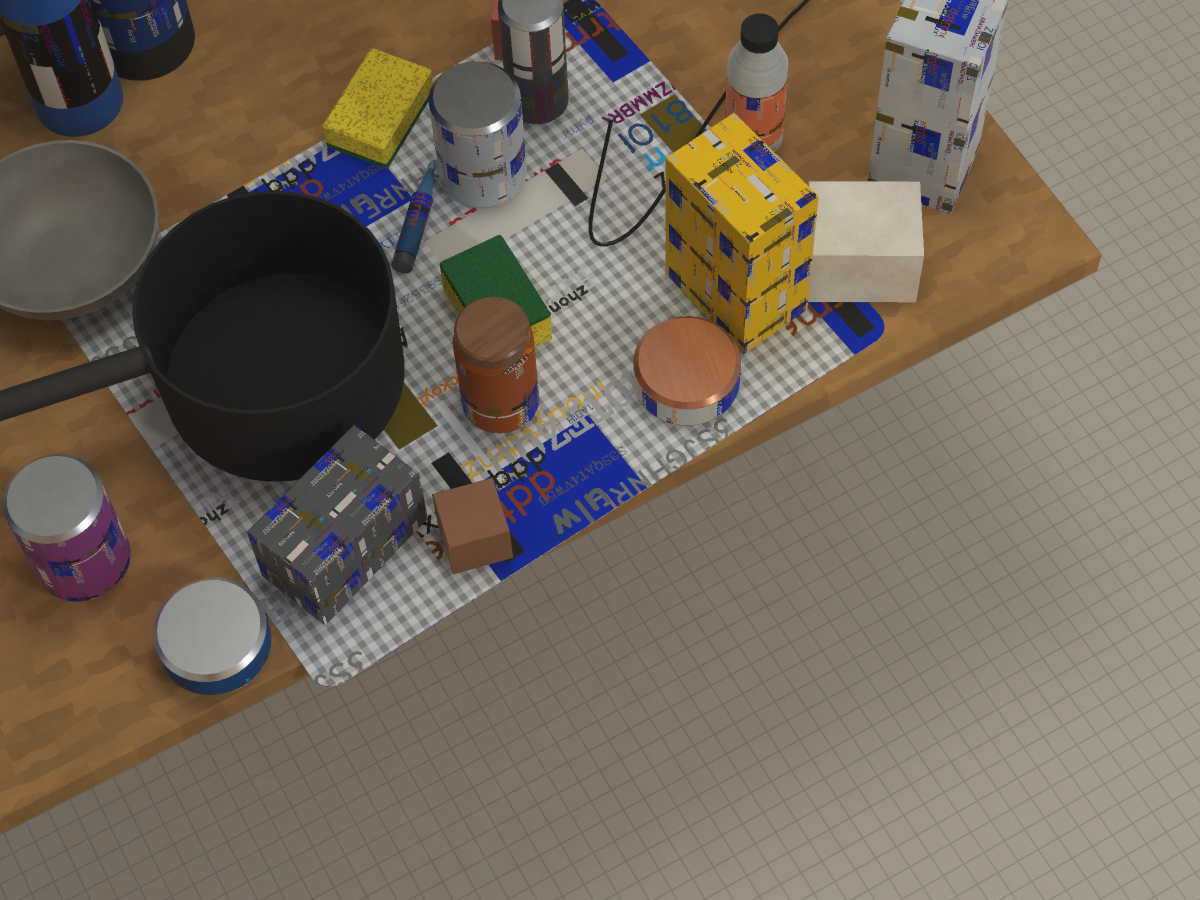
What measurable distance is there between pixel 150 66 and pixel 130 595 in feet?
1.619

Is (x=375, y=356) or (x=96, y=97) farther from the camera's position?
(x=96, y=97)

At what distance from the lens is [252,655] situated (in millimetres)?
1751

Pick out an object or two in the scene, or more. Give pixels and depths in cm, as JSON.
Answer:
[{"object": "can", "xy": [67, 527], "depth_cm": 171.8}]

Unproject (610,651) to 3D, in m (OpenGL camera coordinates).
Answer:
(0.011, -0.208, -2.435)

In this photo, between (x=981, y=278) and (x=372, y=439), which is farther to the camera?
(x=981, y=278)

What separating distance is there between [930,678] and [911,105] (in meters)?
0.755

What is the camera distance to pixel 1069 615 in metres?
2.442

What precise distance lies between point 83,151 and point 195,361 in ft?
0.686

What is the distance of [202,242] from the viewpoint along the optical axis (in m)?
1.869

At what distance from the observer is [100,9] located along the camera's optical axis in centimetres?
196.5

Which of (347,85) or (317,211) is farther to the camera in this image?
(347,85)

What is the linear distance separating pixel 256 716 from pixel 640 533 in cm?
44.3

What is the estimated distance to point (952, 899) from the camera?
7.552 feet

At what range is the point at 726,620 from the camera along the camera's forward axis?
96.39 inches

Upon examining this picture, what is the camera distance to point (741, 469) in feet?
8.306

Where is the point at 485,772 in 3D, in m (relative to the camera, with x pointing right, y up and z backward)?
(-0.115, -0.324, -2.376)

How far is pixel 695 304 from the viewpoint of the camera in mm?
1922
